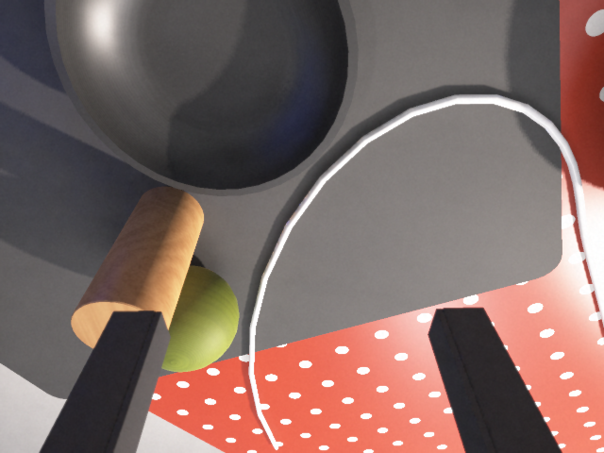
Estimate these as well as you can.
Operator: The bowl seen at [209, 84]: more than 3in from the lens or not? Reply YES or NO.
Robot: YES.
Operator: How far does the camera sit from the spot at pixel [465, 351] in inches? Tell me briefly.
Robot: The depth at the spot at pixel [465, 351] is 3in.
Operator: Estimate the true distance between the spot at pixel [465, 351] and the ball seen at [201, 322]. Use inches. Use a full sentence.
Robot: The ball seen at [201, 322] lies at a distance from the spot at pixel [465, 351] of about 5in.
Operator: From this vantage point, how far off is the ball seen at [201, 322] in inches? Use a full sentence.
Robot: The camera is separated from the ball seen at [201, 322] by 7in.
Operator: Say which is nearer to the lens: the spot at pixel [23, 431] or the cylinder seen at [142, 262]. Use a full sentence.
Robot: Comparing how far the spot at pixel [23, 431] and the cylinder seen at [142, 262] are from the camera, the nearer is the cylinder seen at [142, 262].
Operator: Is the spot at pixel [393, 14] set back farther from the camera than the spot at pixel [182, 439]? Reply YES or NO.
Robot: NO.
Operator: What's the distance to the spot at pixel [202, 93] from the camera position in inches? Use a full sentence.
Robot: The distance between the lens and the spot at pixel [202, 93] is 6in.
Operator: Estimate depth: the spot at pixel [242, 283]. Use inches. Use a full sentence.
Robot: The z-distance from the camera to the spot at pixel [242, 283] is 8in.
